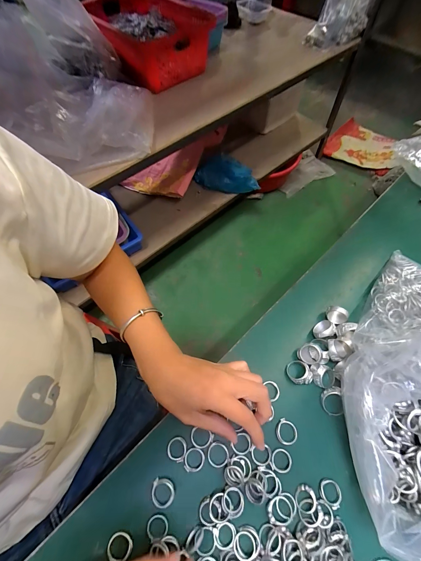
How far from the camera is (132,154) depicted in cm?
66.2

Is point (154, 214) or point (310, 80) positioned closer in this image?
point (154, 214)

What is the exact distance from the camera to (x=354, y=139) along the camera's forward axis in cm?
144.8

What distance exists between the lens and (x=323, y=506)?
0.24 meters

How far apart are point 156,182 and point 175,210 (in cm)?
19.4

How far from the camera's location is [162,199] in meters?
1.10

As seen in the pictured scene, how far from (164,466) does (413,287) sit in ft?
1.21

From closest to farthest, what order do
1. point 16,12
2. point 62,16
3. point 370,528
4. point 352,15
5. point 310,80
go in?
point 370,528, point 16,12, point 62,16, point 352,15, point 310,80

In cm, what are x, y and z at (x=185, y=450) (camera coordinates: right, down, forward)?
(-2.6, 17.8, 25.8)

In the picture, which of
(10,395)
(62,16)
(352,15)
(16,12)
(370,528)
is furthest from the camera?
(352,15)

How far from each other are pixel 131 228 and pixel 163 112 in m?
0.40

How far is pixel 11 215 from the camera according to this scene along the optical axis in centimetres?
17.0

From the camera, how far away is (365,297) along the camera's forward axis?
1.125 feet

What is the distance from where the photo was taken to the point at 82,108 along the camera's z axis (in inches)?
27.87

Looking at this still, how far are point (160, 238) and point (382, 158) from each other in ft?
4.22

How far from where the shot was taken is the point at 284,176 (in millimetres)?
1300

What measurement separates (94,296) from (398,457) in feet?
1.23

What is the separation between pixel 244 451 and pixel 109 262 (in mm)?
281

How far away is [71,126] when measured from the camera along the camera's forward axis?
27.45 inches

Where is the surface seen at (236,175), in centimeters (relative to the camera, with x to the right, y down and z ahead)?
(10.8, -44.3, 104.1)

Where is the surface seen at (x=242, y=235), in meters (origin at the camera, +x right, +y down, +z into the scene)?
(0.156, -0.222, 1.220)

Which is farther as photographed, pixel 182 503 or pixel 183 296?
pixel 183 296
